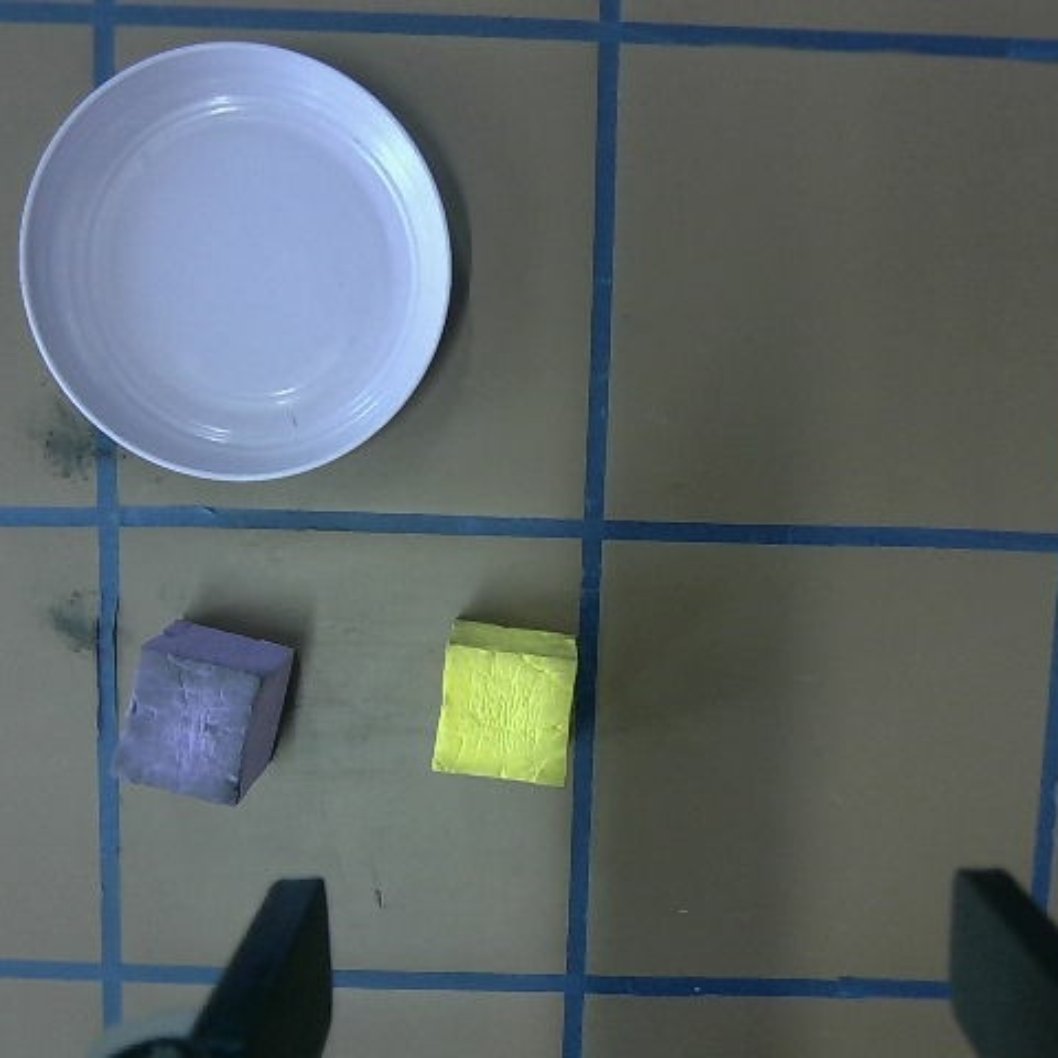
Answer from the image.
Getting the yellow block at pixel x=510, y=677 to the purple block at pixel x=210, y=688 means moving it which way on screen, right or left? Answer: left
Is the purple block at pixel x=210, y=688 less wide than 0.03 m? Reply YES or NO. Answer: NO
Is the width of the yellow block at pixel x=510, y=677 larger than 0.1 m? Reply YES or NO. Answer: NO
